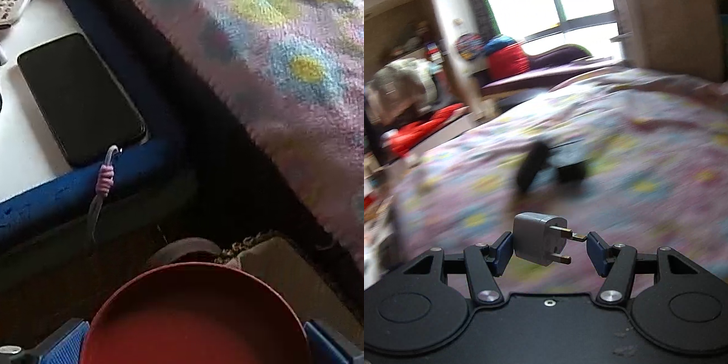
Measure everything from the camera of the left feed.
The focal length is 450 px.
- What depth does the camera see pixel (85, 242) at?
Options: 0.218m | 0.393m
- 0.393m
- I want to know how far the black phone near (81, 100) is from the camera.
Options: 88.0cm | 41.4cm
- 41.4cm
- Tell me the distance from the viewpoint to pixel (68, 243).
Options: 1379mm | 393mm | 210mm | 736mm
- 393mm
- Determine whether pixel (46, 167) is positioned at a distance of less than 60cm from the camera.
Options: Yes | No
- Yes
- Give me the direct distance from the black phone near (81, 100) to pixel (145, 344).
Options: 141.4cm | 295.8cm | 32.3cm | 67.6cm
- 32.3cm
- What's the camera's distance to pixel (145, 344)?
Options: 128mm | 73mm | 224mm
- 128mm
